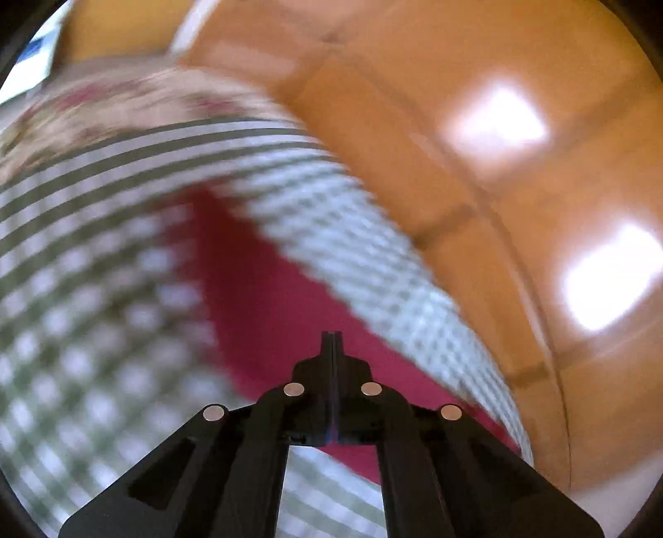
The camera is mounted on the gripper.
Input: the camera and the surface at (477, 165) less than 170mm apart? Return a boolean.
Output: False
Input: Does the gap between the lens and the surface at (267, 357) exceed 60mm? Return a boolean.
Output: True
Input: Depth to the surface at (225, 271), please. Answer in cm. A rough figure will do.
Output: 16cm
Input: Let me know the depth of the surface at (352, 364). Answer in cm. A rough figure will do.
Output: 9cm
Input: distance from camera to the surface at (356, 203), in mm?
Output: 310mm
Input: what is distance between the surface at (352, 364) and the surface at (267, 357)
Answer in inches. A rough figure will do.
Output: 3in
